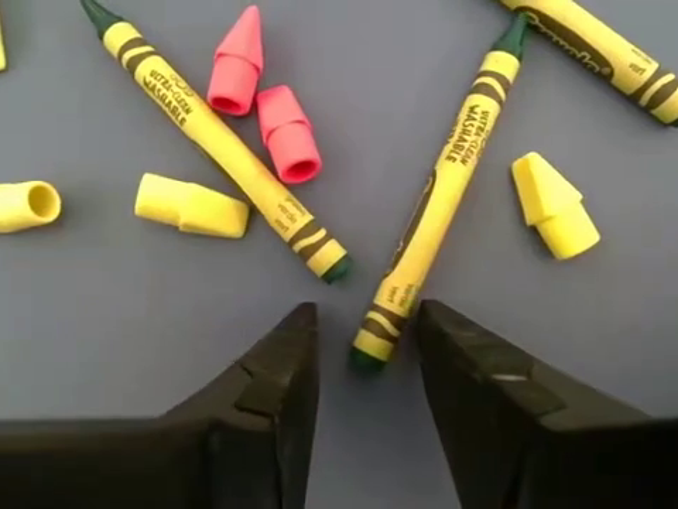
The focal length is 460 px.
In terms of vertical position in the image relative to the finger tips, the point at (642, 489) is further down.
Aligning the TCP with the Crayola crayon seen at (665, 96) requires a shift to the right.
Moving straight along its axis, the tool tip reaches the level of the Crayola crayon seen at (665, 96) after 1.7 centimetres.
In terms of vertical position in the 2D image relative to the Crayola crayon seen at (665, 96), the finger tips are further down.
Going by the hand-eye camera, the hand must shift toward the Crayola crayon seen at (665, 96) up.
